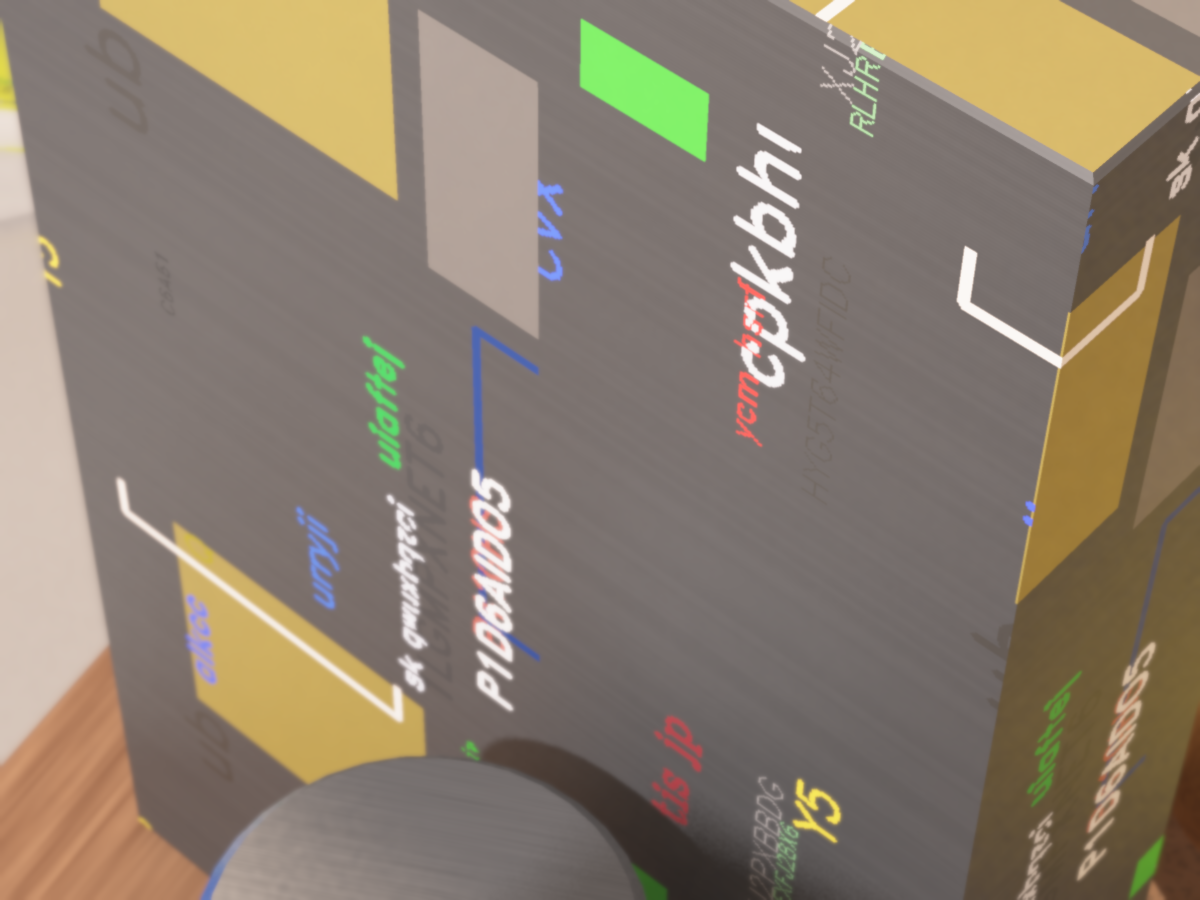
is the camera less than 0.3 m away from the spot at pixel x=254, y=786
No
Let me know the depth of the spot at pixel x=127, y=485. (Unit: m) Use a full sentence.
From the lens, the spot at pixel x=127, y=485 is about 0.518 m away.
the spot at pixel x=15, y=427 further from lens than the spot at pixel x=458, y=774
Yes
depth of the spot at pixel x=742, y=746
(Unit: m) Use a full sentence.
The spot at pixel x=742, y=746 sits 0.423 m from the camera.
which is nearer, the spot at pixel x=605, y=56 or the spot at pixel x=89, y=548
Use a full sentence.
Measured from the camera, the closer of the spot at pixel x=605, y=56 and the spot at pixel x=89, y=548 is the spot at pixel x=605, y=56.
what's the real distance the spot at pixel x=605, y=56 to the spot at pixel x=458, y=774
(Unit: m) Use a full sentence.
The 3D distance between the spot at pixel x=605, y=56 and the spot at pixel x=458, y=774 comes to 0.129 m.
Give the 3D distance separating the spot at pixel x=127, y=485 and the spot at pixel x=254, y=786. (Unit: m) Use a full sentence.
The spot at pixel x=127, y=485 and the spot at pixel x=254, y=786 are 0.069 m apart.
